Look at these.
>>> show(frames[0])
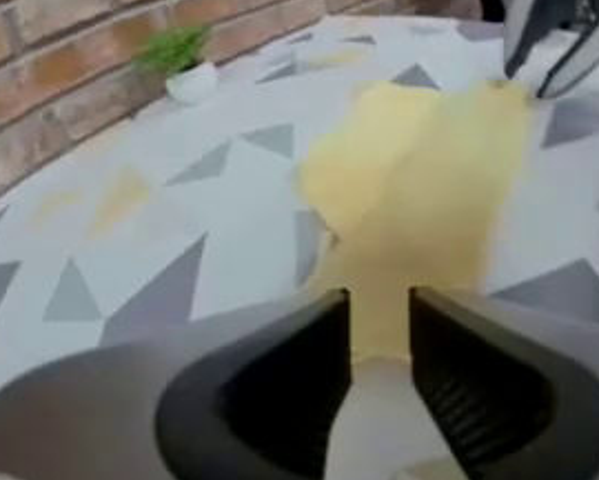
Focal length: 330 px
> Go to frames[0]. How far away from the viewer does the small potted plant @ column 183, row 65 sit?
358 millimeters
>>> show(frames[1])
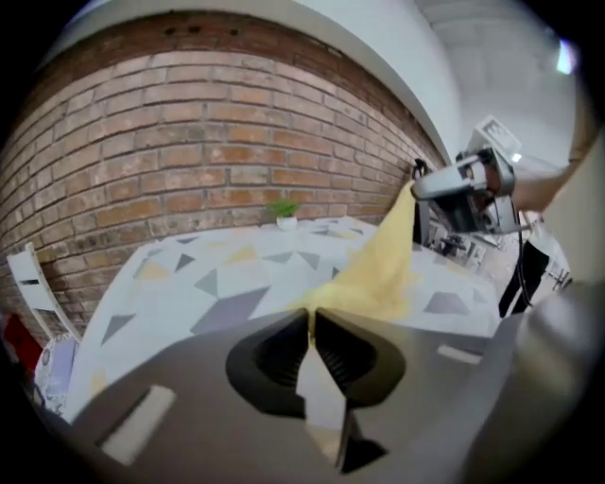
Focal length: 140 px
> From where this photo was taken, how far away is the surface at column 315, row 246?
349 millimeters
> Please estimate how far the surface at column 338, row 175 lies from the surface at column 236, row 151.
384 millimeters
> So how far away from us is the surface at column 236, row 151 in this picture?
330 millimeters
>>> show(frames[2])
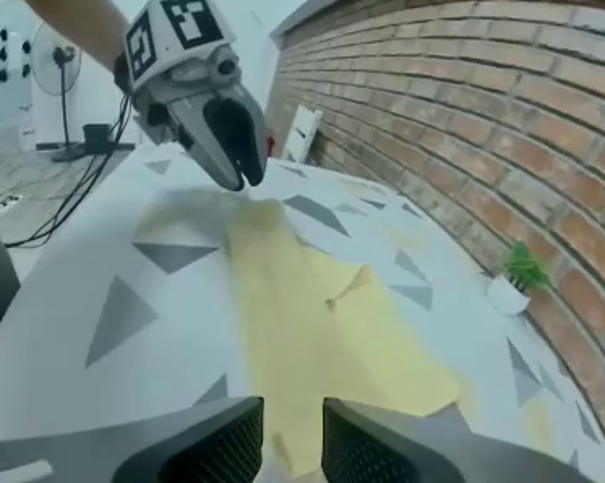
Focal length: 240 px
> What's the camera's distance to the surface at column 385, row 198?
555 millimeters
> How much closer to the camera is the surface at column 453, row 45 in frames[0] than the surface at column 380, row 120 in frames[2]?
384 millimeters
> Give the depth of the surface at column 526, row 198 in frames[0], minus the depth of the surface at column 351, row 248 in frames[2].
-130 millimeters
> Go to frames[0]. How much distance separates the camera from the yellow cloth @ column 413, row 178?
211 millimeters
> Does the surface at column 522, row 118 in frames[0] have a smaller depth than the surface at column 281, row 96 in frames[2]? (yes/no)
yes
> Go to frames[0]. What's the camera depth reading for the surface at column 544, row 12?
171 millimeters
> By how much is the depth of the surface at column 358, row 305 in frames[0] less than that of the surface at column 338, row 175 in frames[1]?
368 millimeters
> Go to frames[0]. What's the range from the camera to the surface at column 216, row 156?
298 millimeters
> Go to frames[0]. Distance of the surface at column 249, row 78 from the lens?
406 millimeters
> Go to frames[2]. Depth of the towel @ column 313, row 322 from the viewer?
181 millimeters
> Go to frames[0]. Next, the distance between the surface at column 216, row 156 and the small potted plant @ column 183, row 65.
154 millimeters
